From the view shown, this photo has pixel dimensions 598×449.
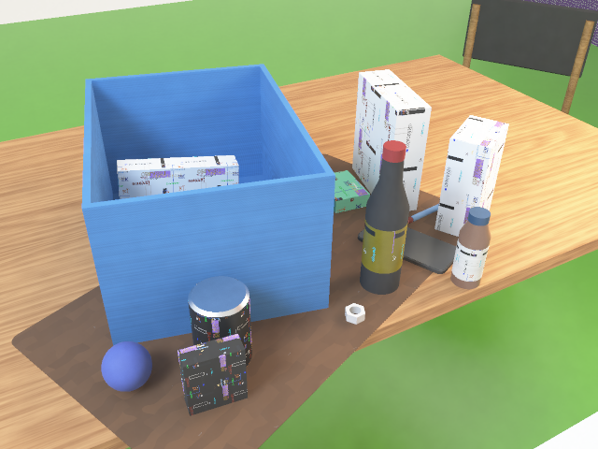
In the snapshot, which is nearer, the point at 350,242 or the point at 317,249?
the point at 317,249

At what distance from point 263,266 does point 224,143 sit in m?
0.39

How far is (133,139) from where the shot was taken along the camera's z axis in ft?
3.51

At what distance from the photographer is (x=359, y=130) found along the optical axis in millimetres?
1141

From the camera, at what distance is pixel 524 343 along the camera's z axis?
1926mm

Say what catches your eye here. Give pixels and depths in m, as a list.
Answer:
- nut (354, 310): 0.863 m
- bottle (386, 224): 0.829 m

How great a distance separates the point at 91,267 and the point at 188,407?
336mm

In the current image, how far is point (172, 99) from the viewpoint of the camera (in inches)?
41.25

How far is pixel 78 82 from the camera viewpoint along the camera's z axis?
3657 mm

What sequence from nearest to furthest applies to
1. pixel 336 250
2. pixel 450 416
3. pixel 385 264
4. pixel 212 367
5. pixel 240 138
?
pixel 212 367 → pixel 385 264 → pixel 336 250 → pixel 240 138 → pixel 450 416

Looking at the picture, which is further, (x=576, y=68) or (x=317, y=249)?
(x=576, y=68)

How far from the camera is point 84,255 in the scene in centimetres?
97.0

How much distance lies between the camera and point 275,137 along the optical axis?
1018 mm

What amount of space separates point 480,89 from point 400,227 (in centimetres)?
86.6

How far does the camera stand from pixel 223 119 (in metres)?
1.09

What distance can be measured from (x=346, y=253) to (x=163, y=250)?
1.120ft

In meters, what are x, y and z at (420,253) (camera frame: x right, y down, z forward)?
(0.194, 0.046, 0.971)

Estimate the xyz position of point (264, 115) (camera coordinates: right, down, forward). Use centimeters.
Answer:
(-6.0, -19.3, 107.5)
